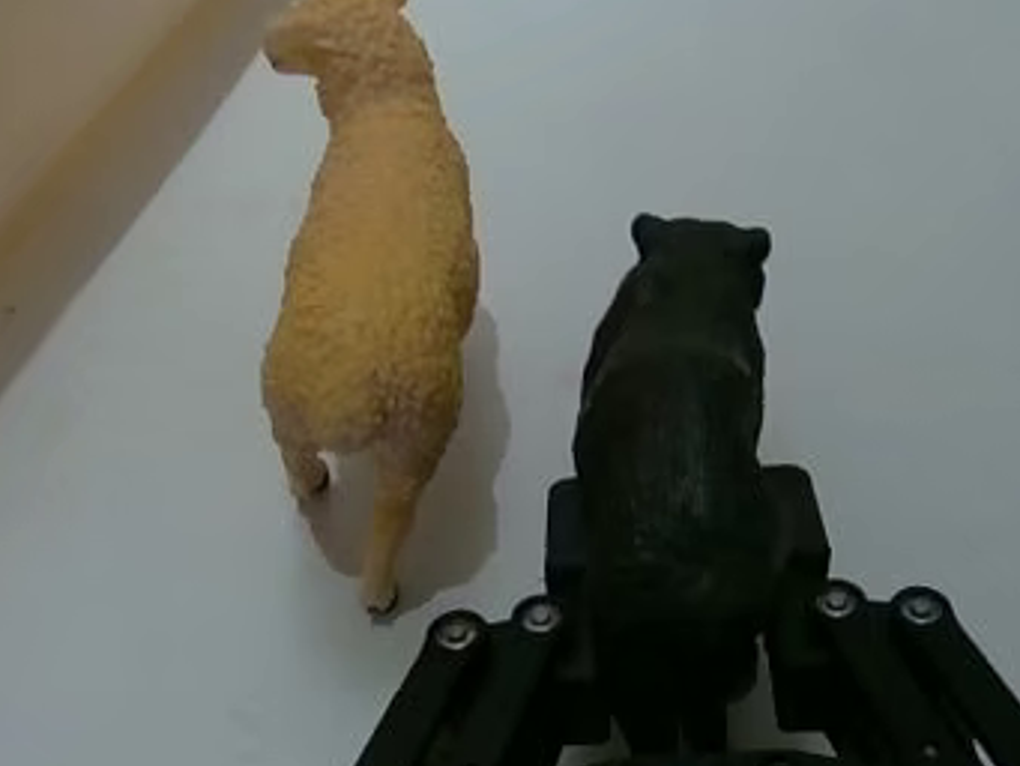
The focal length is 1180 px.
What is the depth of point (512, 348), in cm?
22.9
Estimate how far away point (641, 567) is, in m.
0.14
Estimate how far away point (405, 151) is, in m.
0.18
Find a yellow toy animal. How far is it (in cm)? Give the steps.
Location: (387, 267)
Opposite edges: (285, 293), (477, 293)
Size in the image = 477 - 285 = 192 px
True size ≈ 2.7 cm
Distance = focal length · true size / size in the image = 1180 · 2.7 / 192 = 16.6 cm
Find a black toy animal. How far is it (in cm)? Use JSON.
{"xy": [677, 522], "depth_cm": 14.7}
